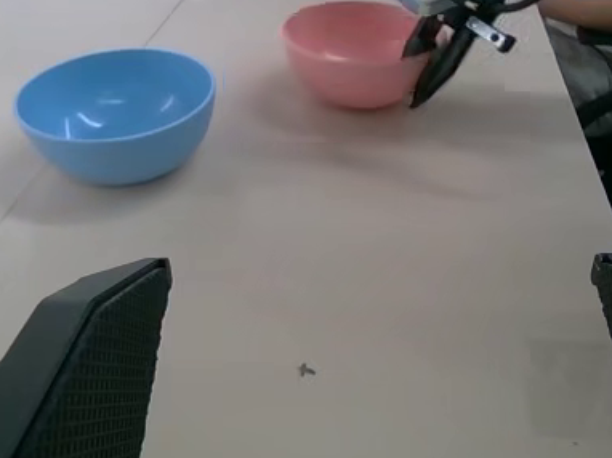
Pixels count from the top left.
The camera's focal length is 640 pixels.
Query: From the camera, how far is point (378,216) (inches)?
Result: 15.6 inches
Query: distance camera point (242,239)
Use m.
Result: 0.381 metres
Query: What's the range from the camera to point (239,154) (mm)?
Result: 452 millimetres
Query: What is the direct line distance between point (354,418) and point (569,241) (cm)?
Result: 18.2 centimetres
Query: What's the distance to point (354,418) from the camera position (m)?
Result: 0.285 metres
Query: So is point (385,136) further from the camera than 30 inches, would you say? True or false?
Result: false
